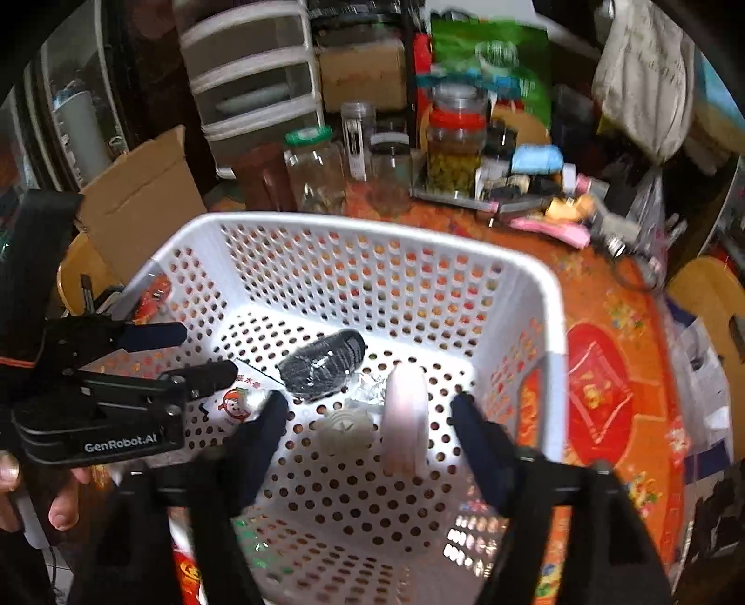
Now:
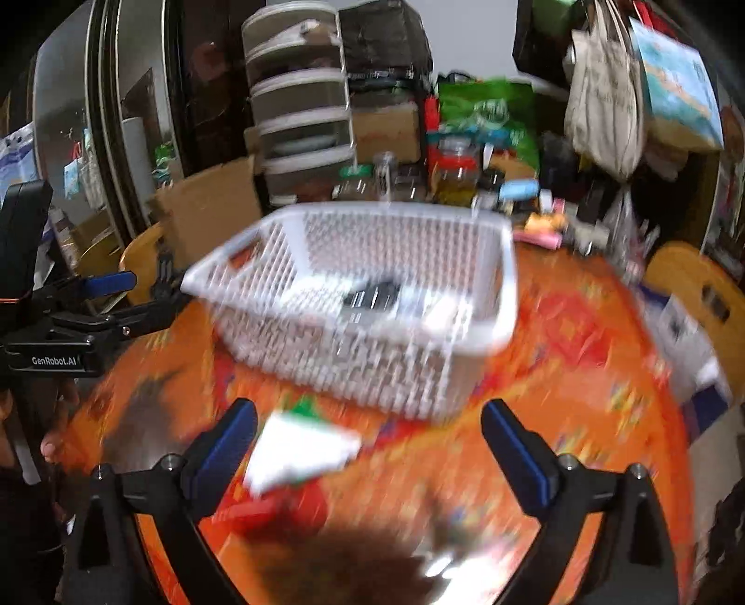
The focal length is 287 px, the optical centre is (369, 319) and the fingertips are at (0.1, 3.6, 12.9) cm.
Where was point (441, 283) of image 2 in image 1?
[430, 329]
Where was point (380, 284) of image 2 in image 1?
[338, 336]
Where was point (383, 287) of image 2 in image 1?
[343, 343]
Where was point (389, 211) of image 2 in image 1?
[347, 225]
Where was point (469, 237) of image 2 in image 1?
[484, 275]
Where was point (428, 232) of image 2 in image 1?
[410, 258]
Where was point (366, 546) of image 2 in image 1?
out of view
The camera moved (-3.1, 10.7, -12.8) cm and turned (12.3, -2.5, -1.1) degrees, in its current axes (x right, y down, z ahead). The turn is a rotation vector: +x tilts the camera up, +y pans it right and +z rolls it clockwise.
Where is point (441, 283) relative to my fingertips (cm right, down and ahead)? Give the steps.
Match in image 1: (430, 329)
Lens distortion: small
Corrected for the turn = (430, 329) rotated by (-12.3, 2.5, 1.1) degrees = (445, 394)
Shift in y = 394 - 283 = 111 px
Pixels from centre = 394 - 319 = 75 px
Depth = (focal length * move down - pixels from centre * move ahead) / shift = (287 * 10.7 - 75 * (-12.8)) / 111 = (3070.9 - (-960)) / 111 = 4030.9 / 111 = 36.3 cm
Right of the camera ~ 9.5 cm
Down from the camera ~ -4.7 cm
From the fingertips = (right, down, depth) - fingertips = (9.5, -4.7, 36.3) - (0.1, 3.6, 12.9) = (9.4, -8.3, 23.4) cm
Is that point where the fingertips would close? no
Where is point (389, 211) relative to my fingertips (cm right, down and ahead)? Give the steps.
Match in image 1: (347, 225)
Lens distortion: small
Corrected for the turn = (347, 225) rotated by (-12.3, 2.5, 1.1) degrees = (361, 290)
Shift in y = 290 - 211 = 79 px
Pixels from centre = 290 - 319 = -29 px
Depth = (focal length * move down - pixels from centre * move ahead) / shift = (287 * 10.7 - (-29) * (-12.8)) / 79 = (3070.9 - 371.2) / 79 = 2699.7 / 79 = 34.2 cm
Right of the camera ~ 2.6 cm
Down from the camera ~ -13.6 cm
From the fingertips = (right, down, depth) - fingertips = (2.6, -13.6, 34.2) - (0.1, 3.6, 12.9) = (2.5, -17.2, 21.3) cm
Is that point where the fingertips would close? no
